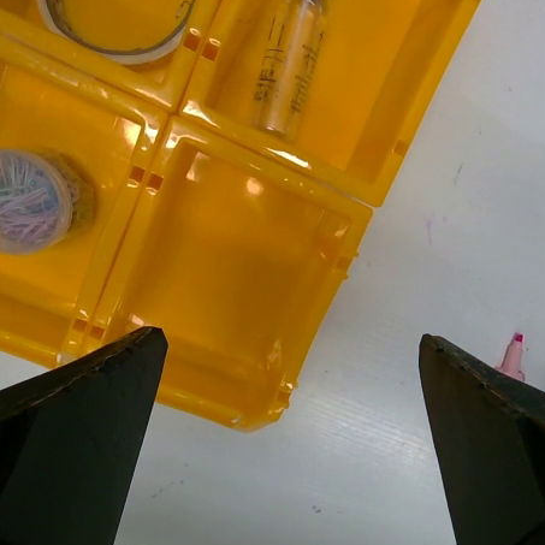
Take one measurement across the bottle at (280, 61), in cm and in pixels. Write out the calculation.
Actual span ≈ 3.2 cm
Edges: (263, 58), (314, 69)
Apparent span = √((314 − 263)² + (69 − 58)²) = 52 px
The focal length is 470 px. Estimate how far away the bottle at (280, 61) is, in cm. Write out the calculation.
Distance = focal length × actual span / apparent span = 470 × 3.2 / 52 = 28.9 cm
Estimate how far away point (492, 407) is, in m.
0.090
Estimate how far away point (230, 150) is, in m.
0.245
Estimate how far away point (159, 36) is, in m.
0.292
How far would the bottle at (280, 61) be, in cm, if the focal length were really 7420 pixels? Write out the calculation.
Distance = focal length × actual span / apparent span = 7420 × 3.2 / 52 = 456.6 cm
